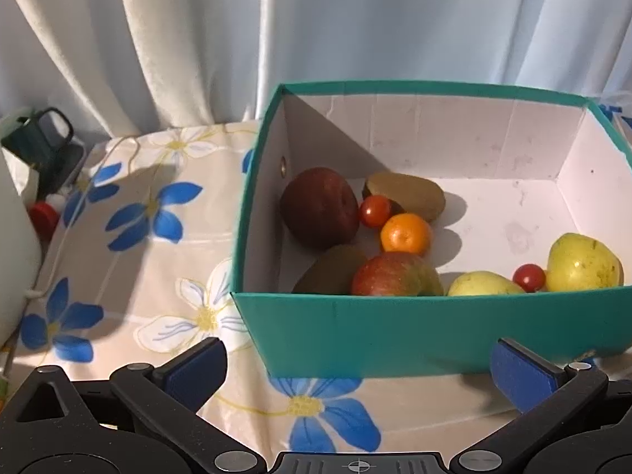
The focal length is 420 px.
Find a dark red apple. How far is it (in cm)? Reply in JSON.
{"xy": [318, 207], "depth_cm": 30.2}
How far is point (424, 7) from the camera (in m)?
0.41
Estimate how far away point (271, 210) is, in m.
0.30
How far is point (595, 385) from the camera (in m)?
0.08
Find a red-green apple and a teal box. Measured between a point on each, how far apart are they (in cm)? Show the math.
Red-green apple: at (391, 274), depth ~ 24.2 cm
Teal box: at (411, 330), depth ~ 21.3 cm
Difference in the image plane ~ 2.8 cm
Depth difference = 24.2 - 21.3 = 2.9 cm
Distance = sqrt(difference in the image plane**2 + depth difference**2) = sqrt(2.8**2 + 2.9**2) = 4.0 cm
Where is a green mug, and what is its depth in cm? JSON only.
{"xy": [43, 142], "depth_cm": 39.0}
